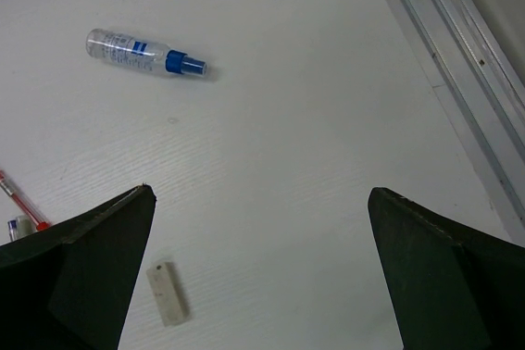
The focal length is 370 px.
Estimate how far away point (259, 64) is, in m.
0.38
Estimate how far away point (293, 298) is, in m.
0.33
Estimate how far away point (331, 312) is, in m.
0.32
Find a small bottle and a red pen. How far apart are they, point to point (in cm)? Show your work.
Small bottle: at (118, 48), depth: about 37.0 cm
Red pen: at (6, 184), depth: about 37.7 cm
Difference in the image plane: about 18.5 cm
Depth difference = 37.7 - 37.0 = 0.7 cm
Straight-line distance = sqrt(difference in the image plane^2 + depth difference^2) = sqrt(18.5^2 + 0.7^2) = 18.5 cm
